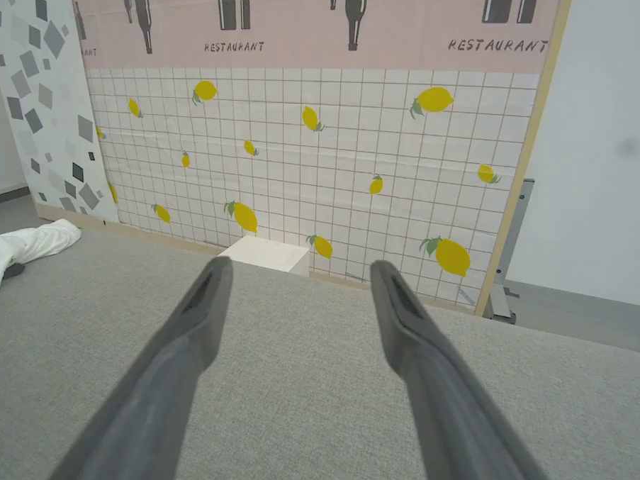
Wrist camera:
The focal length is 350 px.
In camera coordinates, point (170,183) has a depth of 113.6 cm.
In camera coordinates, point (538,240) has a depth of 102.1 cm.
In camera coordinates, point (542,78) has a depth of 70.1 cm.
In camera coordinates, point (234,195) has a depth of 106.5 cm.
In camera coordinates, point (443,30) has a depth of 72.1 cm.
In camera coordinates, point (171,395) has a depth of 8.1 cm.
